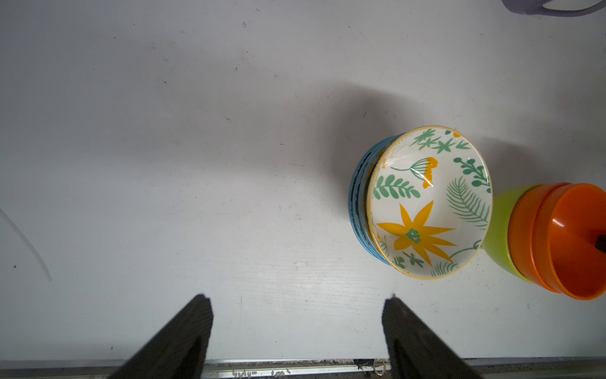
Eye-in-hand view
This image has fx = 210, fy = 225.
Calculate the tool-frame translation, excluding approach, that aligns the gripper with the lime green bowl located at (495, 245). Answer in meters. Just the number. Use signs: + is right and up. 0.241, -0.091
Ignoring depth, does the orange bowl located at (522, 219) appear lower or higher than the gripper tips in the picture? higher
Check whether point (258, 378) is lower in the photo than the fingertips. yes
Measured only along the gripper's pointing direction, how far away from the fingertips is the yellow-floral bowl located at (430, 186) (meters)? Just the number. 0.136
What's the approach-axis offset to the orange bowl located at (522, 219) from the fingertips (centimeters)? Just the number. 12.7
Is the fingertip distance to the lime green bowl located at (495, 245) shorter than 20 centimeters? no
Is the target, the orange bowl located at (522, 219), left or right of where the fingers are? right
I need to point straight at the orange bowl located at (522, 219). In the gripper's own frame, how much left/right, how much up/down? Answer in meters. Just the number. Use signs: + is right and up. 0.242, -0.046
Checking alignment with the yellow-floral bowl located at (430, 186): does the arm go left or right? right
